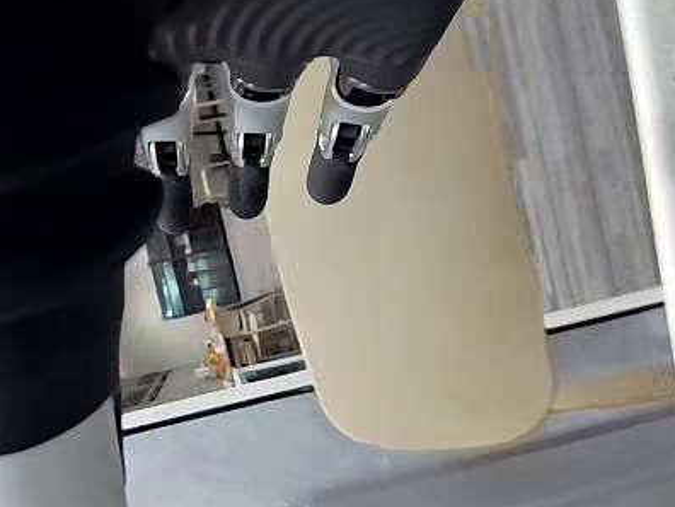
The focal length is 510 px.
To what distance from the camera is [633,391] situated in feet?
1.458

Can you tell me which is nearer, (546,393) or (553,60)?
(546,393)

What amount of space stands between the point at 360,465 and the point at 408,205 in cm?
31.0

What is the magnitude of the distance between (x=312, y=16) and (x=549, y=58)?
1.207 metres

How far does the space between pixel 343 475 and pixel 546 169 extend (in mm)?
878

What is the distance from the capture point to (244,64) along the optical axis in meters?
0.089

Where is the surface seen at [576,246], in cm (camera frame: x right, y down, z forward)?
(48.0, -1.1, 114.7)

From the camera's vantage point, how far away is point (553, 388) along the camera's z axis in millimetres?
439

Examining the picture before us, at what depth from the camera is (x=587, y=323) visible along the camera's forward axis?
0.668 metres

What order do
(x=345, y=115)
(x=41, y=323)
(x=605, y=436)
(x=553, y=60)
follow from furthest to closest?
(x=553, y=60), (x=605, y=436), (x=345, y=115), (x=41, y=323)

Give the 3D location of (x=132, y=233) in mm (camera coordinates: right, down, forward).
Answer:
(-24, -2, 57)

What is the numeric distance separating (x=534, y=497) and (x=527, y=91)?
0.966 metres

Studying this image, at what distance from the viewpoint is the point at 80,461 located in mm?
62

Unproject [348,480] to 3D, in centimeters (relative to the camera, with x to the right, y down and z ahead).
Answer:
(1.1, 25.6, 57.5)

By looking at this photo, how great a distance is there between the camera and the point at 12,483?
0.057 metres

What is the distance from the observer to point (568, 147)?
1137 mm

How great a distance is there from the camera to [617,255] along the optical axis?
105.7cm

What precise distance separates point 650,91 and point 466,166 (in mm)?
136

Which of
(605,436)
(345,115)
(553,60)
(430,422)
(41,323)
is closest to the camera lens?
(41,323)

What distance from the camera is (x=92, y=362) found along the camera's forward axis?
5.9 cm

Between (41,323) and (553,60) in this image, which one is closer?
(41,323)

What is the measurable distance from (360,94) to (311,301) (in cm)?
33.7

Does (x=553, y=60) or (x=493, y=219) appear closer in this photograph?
(x=493, y=219)
